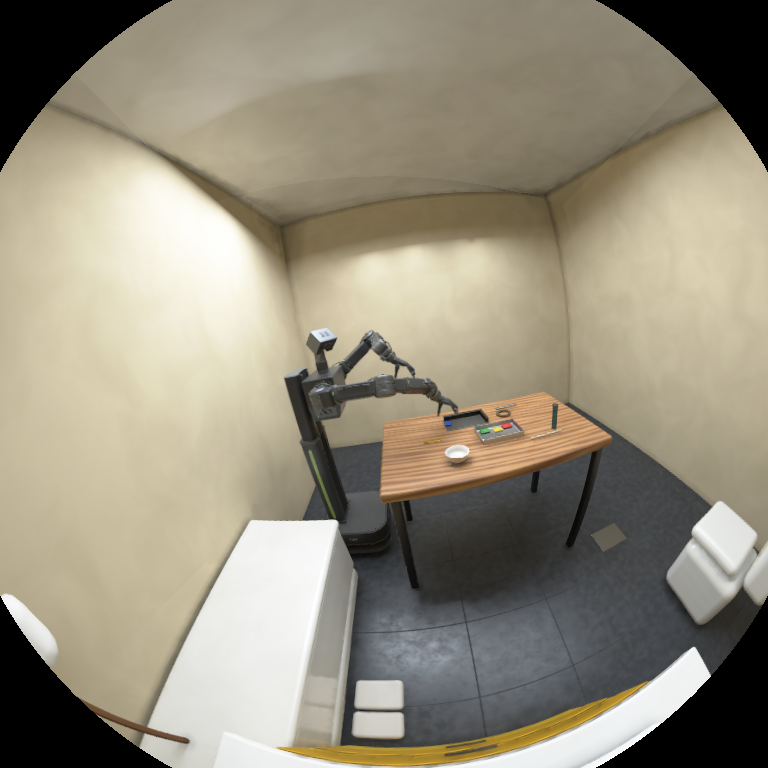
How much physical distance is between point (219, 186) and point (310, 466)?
6.712ft

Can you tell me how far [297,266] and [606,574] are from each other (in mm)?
3663

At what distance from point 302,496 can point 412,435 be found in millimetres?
1310

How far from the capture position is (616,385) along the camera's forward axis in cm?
196.3

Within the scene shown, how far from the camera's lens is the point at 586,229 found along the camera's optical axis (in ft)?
5.97

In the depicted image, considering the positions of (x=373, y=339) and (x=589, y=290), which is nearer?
(x=373, y=339)

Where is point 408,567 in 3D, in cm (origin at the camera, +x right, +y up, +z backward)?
(12.6, -94.7, -113.4)

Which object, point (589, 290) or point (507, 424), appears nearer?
point (507, 424)

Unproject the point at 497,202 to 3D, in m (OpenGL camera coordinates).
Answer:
(1.279, 2.046, -2.299)

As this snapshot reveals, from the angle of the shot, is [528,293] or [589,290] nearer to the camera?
[589,290]

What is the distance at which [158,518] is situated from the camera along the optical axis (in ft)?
2.21

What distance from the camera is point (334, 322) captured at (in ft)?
8.98

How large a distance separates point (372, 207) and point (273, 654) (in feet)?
11.09

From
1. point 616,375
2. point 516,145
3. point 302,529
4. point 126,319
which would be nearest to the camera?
point 126,319

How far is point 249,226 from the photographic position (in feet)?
5.76

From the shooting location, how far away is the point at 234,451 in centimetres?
132.8

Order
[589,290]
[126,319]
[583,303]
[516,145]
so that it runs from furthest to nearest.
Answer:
[583,303] → [589,290] → [516,145] → [126,319]

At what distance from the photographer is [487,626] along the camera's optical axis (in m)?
0.86

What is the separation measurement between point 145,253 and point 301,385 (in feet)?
3.49

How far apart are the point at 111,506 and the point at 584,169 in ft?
12.76

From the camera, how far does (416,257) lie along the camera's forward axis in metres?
2.53

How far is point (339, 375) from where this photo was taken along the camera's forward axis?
55.87 inches

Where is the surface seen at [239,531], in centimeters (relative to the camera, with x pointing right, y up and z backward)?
(-80.2, -81.8, -115.6)
